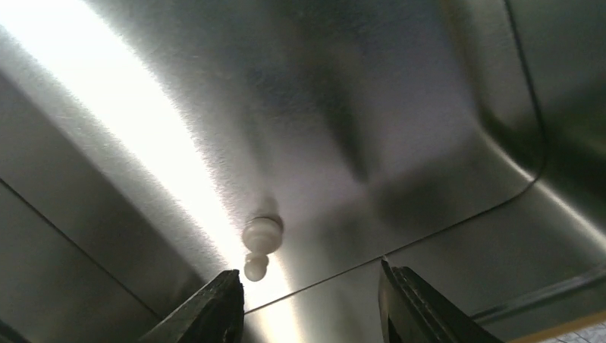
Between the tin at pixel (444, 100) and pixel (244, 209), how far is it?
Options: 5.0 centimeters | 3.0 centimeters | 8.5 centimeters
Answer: 8.5 centimeters
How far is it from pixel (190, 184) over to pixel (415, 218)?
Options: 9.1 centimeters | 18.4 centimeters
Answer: 9.1 centimeters
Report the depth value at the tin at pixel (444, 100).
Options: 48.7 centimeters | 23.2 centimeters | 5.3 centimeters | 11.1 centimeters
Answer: 11.1 centimeters
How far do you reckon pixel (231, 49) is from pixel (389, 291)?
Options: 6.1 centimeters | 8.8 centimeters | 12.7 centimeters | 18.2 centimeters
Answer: 8.8 centimeters
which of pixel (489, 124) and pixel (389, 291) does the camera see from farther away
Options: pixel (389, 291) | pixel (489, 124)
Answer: pixel (489, 124)
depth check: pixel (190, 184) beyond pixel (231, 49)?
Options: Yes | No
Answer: Yes
